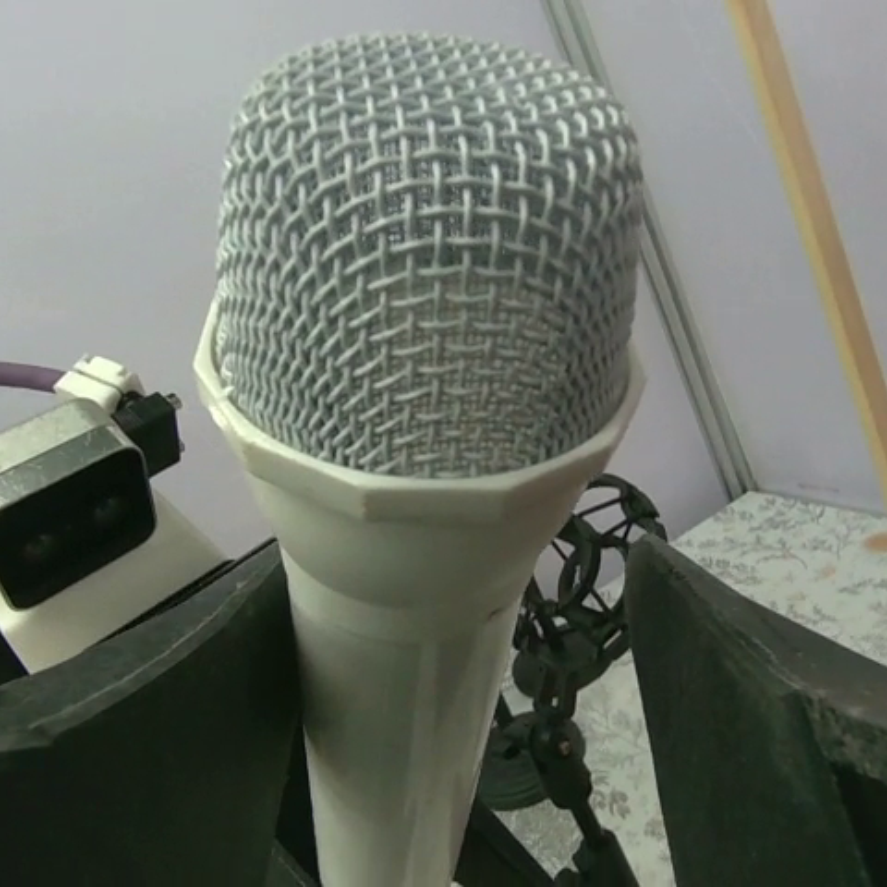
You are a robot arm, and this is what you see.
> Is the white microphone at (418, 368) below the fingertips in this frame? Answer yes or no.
no
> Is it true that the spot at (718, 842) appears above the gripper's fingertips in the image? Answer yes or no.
no
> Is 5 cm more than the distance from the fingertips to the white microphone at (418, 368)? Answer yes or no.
no
